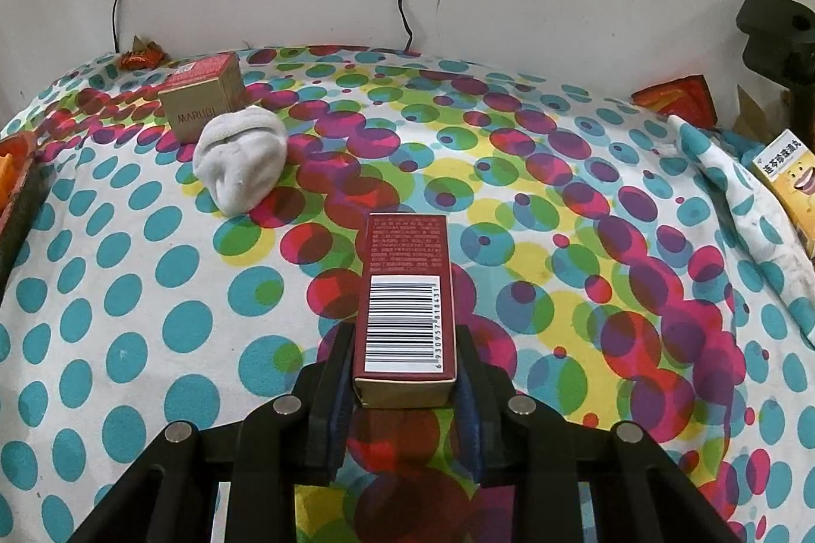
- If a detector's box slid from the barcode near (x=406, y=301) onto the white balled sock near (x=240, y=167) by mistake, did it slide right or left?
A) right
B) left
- B
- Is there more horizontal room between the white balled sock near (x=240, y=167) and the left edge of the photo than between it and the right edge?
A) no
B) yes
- A
